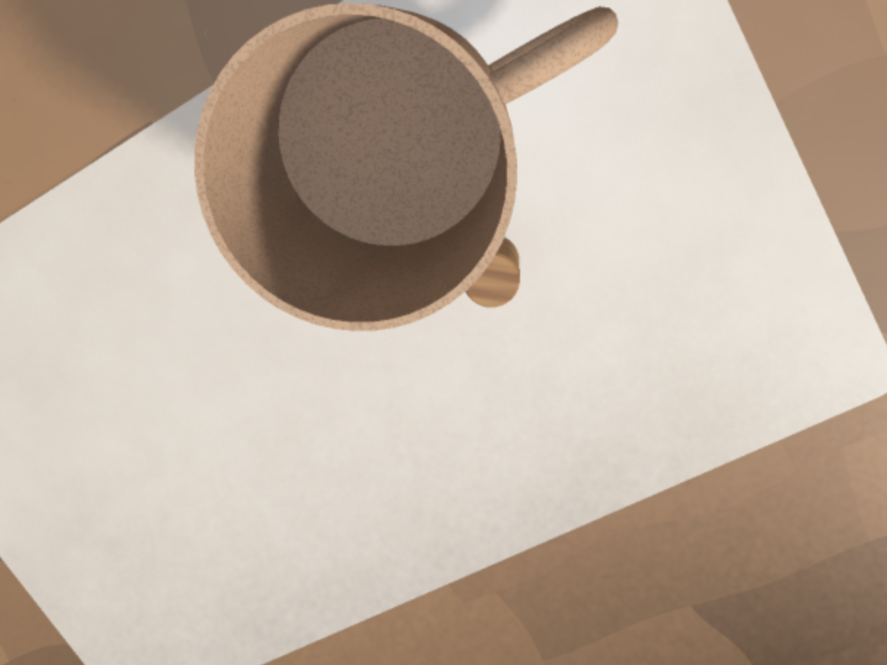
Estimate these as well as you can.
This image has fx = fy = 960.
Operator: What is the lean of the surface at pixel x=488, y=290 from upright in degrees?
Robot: 90 deg
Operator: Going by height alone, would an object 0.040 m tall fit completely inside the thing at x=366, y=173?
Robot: yes
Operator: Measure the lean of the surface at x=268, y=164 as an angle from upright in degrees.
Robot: 2 deg
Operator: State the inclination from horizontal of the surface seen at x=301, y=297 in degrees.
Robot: 89 deg
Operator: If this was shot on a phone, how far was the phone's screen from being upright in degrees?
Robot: 70 deg
